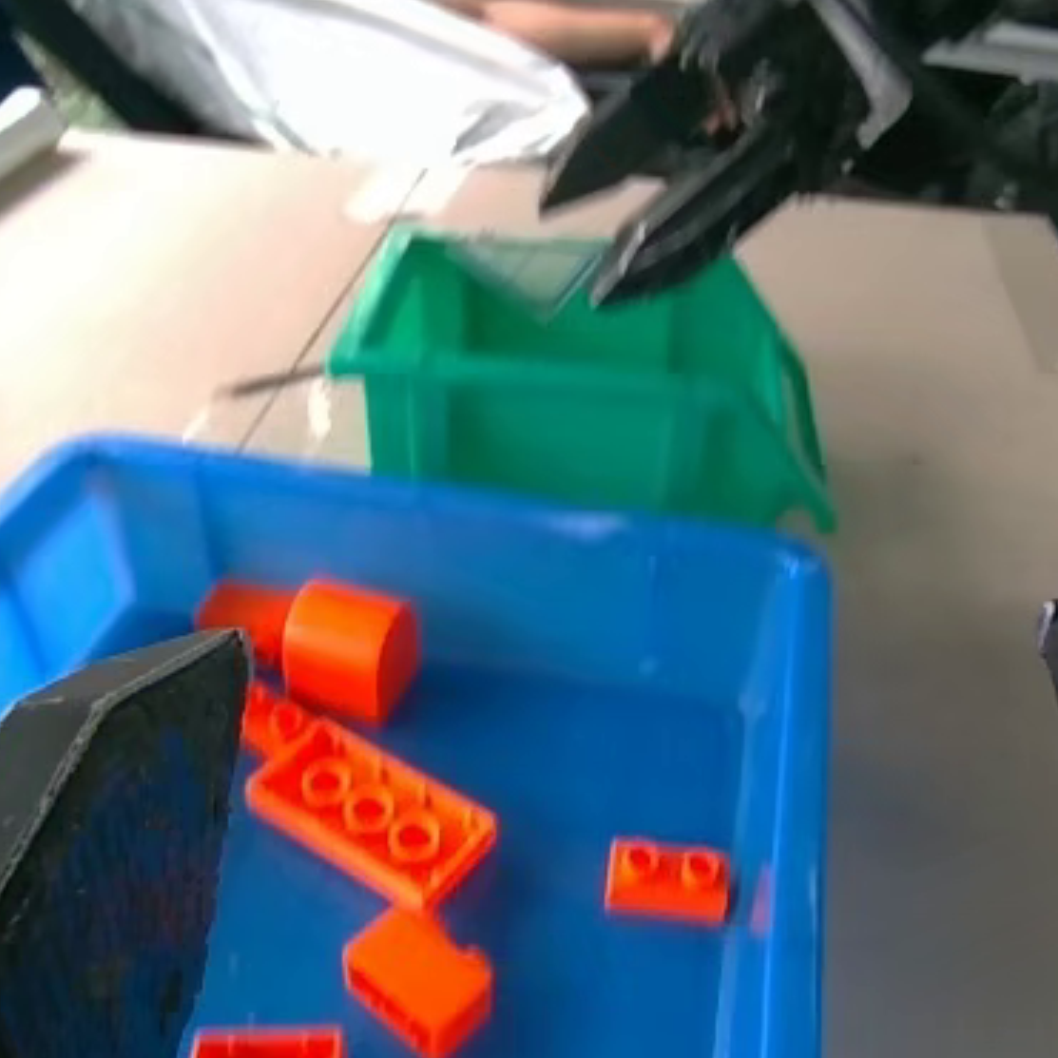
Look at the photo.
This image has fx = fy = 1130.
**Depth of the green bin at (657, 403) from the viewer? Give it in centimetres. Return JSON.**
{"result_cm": 34.2}

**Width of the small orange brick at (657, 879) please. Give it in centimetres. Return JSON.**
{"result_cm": 1.7}

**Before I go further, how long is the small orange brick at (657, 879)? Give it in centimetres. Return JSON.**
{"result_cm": 2.9}

